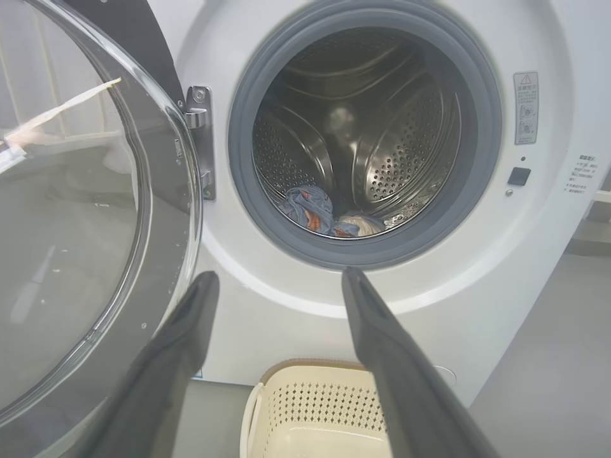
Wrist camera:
(1) Point (244,174) or point (156,218): which one is farther away from the camera? Format: JSON
Solution: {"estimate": "point (244,174)"}
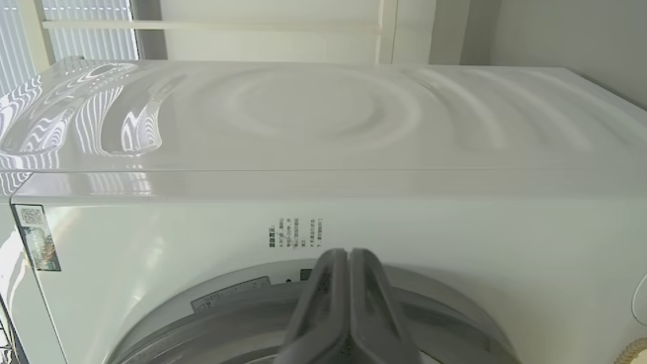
(2) Point (494,155) or point (420,208): which one is farther away from the camera? Format: JSON
Solution: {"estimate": "point (494,155)"}
